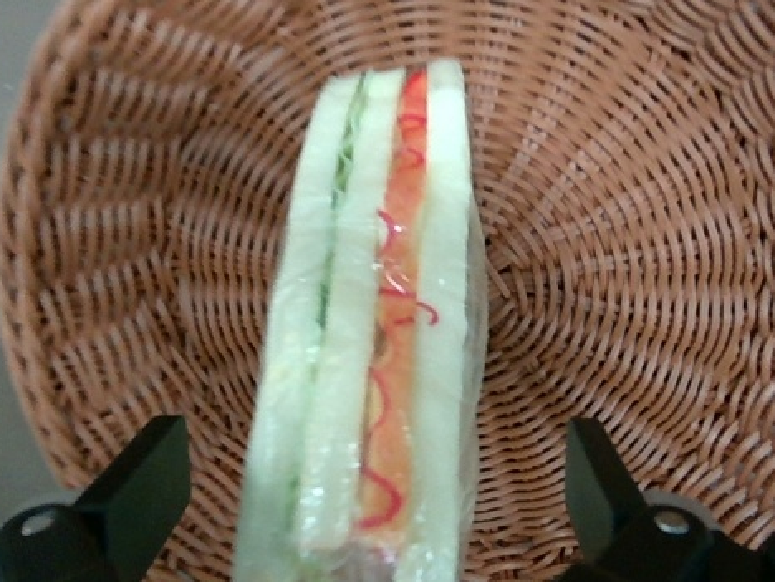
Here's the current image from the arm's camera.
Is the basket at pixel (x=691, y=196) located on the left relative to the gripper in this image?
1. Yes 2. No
2. No
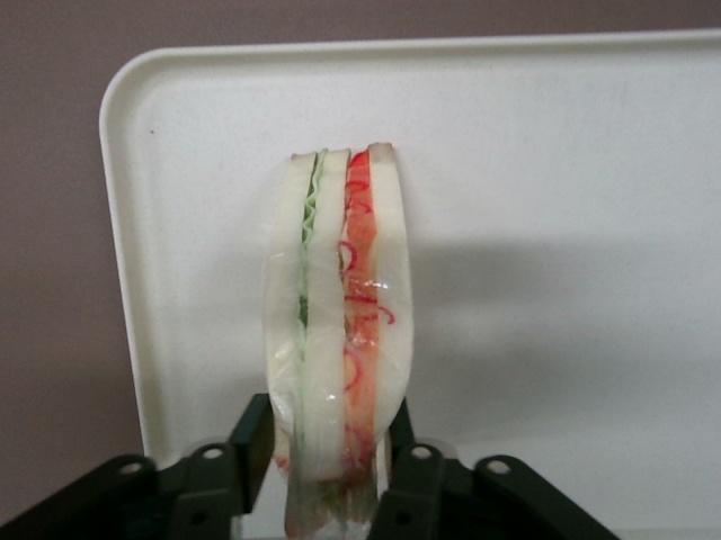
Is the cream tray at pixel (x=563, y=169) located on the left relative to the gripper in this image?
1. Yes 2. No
2. No
